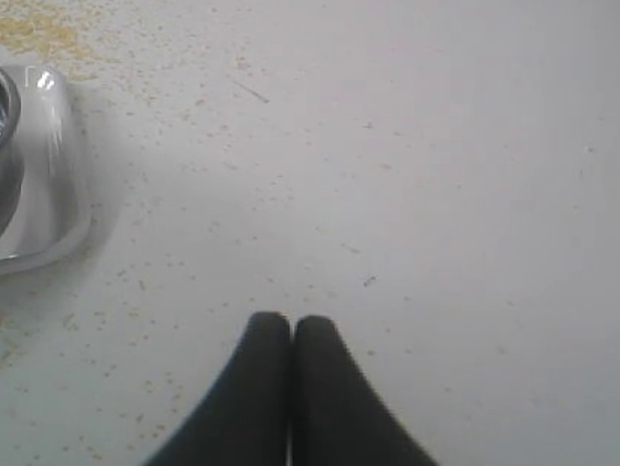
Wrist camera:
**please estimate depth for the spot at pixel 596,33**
About 57.6 centimetres.

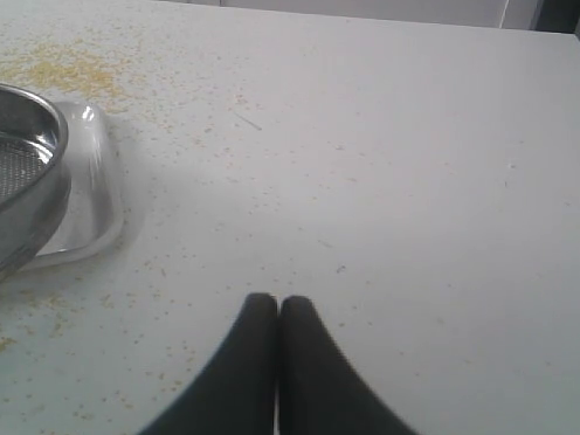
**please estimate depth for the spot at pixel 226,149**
About 45.6 centimetres.

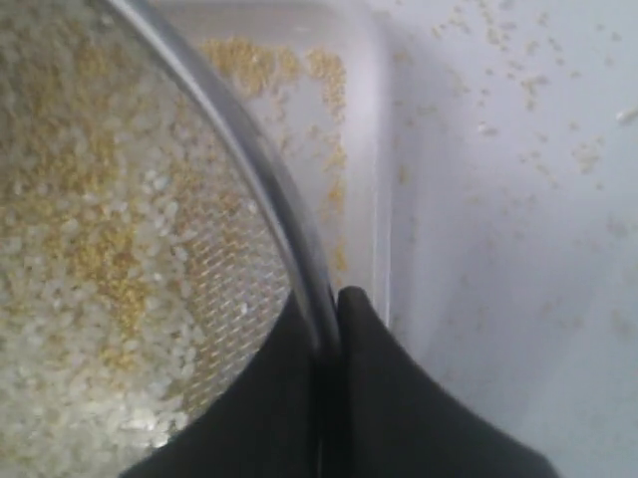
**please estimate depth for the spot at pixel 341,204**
About 17.9 centimetres.

